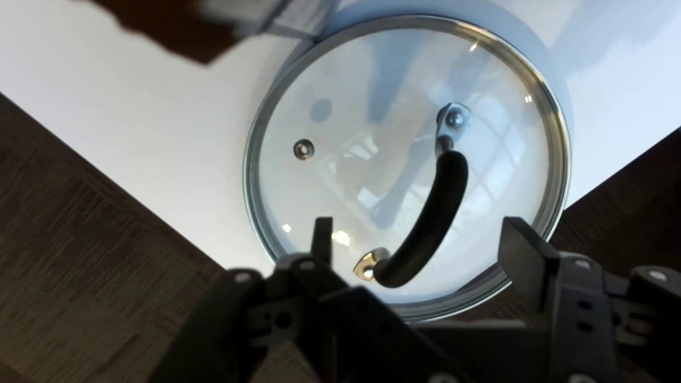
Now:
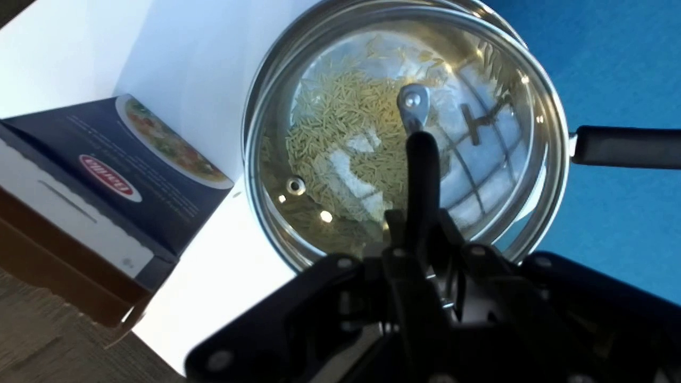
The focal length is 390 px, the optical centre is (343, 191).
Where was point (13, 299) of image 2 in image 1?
[86, 299]
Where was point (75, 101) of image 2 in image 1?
out of view
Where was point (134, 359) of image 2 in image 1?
hidden
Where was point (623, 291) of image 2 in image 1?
on the gripper
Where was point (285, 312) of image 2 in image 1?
on the gripper
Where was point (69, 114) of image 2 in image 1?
out of view
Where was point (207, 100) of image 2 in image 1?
out of view
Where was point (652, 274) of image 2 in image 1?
out of view
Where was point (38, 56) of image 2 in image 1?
out of view
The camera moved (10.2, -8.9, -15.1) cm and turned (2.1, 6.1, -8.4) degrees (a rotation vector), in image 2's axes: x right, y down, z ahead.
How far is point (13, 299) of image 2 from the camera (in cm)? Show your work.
In image 1: (86, 299)
Lens distortion: small
With the camera's turn undone = (86, 299) rotated by (-2.1, -6.1, 8.4) degrees = (3, 279)
Parallax in y = 279 - 299 = -20 px
Pixels from centre = 279 - 191 = 88 px
Depth = (focal length * move down - pixels from centre * move ahead) / parallax = (390 * (-8.9) - 88 * (-15.1)) / (-20) = (-3471 - (-1328.8)) / (-20) = -2142.2 / (-20) = 107.1 cm
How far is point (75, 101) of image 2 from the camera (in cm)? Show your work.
In image 1: out of view, so can't triangulate
Depth ~ 31.4 cm
